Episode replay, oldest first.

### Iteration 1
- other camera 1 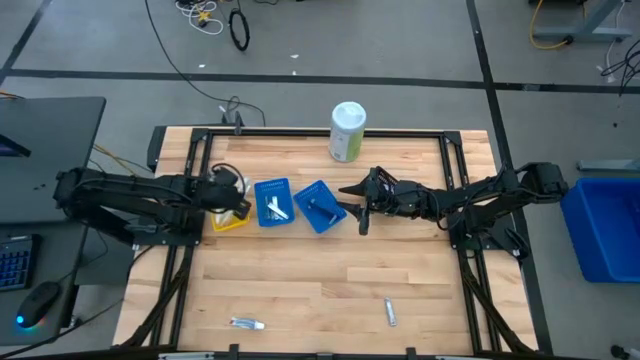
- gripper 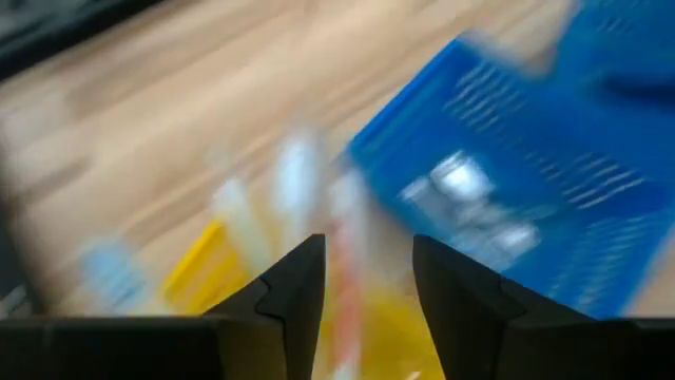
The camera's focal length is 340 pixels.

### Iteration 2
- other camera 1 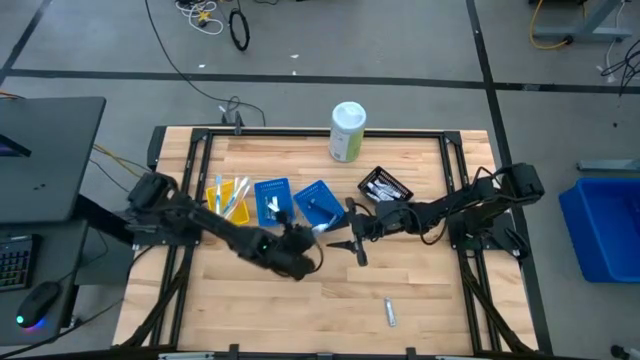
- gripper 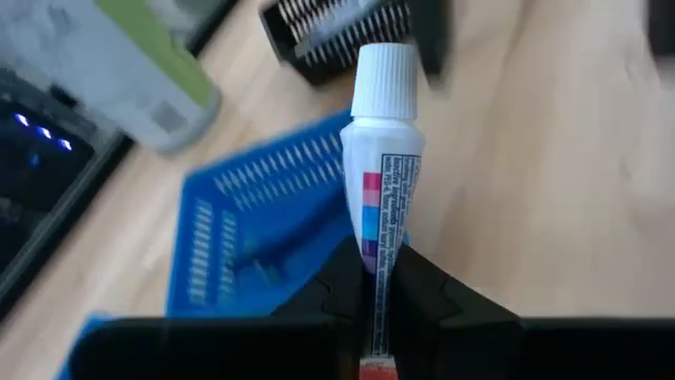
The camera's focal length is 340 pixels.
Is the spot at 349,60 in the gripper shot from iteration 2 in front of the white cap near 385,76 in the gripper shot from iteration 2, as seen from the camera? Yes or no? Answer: no
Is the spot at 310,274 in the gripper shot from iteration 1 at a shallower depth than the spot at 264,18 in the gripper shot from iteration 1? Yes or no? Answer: yes
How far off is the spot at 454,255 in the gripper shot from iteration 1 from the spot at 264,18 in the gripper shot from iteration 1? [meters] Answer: 0.270
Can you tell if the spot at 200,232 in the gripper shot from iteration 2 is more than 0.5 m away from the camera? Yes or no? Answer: no
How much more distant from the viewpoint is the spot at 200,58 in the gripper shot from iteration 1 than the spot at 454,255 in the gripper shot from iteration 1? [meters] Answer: 0.183
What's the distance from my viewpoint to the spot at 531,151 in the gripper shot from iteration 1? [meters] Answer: 0.228
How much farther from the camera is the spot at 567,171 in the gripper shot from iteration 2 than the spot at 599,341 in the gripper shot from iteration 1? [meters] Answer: 0.177
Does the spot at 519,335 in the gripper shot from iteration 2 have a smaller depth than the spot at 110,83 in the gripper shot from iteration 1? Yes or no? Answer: yes
